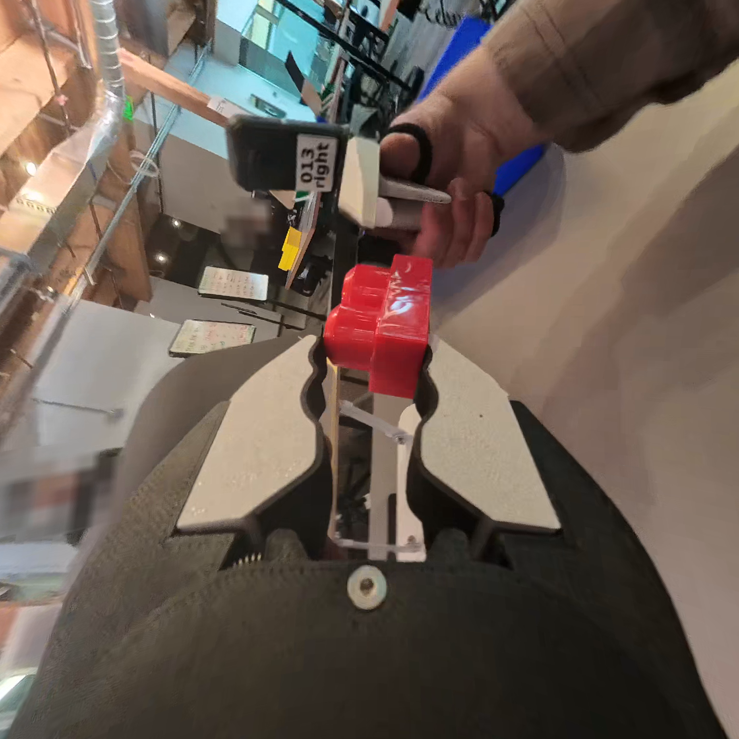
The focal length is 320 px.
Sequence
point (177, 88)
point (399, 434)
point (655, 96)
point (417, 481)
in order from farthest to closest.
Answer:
point (177, 88), point (399, 434), point (655, 96), point (417, 481)

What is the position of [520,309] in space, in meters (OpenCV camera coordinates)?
(0.161, -0.064, 0.342)

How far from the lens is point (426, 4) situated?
3.316 m

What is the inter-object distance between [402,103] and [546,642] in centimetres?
410.9

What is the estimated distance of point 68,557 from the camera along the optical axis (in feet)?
9.178

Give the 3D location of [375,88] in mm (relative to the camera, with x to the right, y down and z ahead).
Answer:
(69, -3634, 4082)

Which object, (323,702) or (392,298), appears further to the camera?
(392,298)

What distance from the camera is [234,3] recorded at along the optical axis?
467.1 cm

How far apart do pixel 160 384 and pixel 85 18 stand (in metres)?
4.310

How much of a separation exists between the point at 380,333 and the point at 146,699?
96 mm

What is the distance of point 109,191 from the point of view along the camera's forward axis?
15.065 ft

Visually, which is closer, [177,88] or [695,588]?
[695,588]

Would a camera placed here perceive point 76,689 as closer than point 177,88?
Yes

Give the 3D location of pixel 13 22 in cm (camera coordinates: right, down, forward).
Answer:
(-318.5, -310.8, 282.0)

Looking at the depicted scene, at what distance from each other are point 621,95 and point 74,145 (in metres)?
4.530

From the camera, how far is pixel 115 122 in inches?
130.12

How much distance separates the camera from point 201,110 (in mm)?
3611

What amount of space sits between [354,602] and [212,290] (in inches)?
69.27

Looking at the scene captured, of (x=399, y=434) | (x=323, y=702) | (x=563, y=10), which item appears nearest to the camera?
(x=323, y=702)

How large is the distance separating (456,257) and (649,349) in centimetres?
15.1

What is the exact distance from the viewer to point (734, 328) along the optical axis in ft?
0.625

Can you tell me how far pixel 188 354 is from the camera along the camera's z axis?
136.5cm

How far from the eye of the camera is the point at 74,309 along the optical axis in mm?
3894
